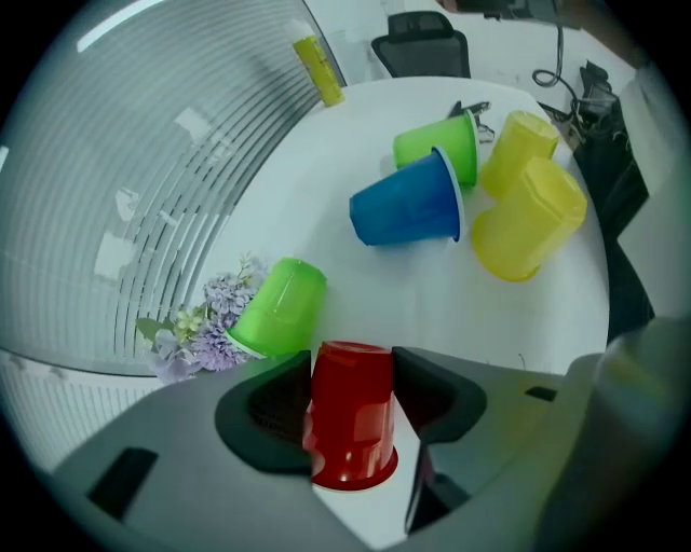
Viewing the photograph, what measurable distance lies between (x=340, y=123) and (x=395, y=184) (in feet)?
0.957

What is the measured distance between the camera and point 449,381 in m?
0.045

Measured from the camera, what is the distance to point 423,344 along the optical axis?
11.6cm

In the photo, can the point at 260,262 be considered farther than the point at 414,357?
Yes

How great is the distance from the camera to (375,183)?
0.380 feet

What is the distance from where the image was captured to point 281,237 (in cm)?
20.6

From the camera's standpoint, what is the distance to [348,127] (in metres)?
0.243

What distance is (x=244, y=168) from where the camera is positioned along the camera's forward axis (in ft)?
0.975

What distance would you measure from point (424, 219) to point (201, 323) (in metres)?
0.194

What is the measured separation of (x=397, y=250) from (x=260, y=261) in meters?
0.150

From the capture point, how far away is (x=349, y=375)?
0.070 meters

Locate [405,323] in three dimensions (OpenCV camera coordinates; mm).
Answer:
(48, 42, 126)

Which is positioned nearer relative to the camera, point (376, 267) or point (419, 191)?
point (419, 191)

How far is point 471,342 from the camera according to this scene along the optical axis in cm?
10.3

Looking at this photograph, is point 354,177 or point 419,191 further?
point 354,177

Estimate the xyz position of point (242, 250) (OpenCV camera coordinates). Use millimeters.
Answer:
(-166, -35, 233)

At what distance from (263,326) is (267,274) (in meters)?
0.093

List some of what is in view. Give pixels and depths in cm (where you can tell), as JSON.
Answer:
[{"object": "green cup", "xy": [280, 306], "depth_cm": 10.8}, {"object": "yellow cup", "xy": [530, 221]}, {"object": "blue cup", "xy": [408, 203], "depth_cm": 9.6}, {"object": "red cup", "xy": [349, 431]}]
